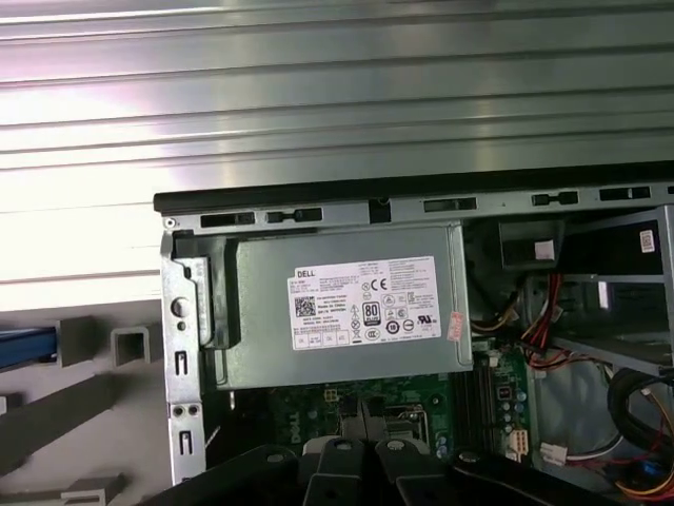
Please give distance of point (347, 473) from point (120, 354).
(a) 0.18 m (b) 0.12 m (c) 0.29 m (d) 0.45 m
c

Please give distance of point (60, 426) from point (213, 238).
(a) 0.05 m (b) 0.20 m (c) 0.03 m (d) 0.10 m
b

Please give distance of point (95, 261) from point (37, 402).
(a) 0.13 m (b) 0.41 m (c) 0.24 m
a

How far is point (120, 354) from me, looking through this camera?
(a) 0.33 m (b) 0.55 m
a

which one closer to camera, point (155, 366) or point (213, 238)?
(a) point (155, 366) (b) point (213, 238)
b

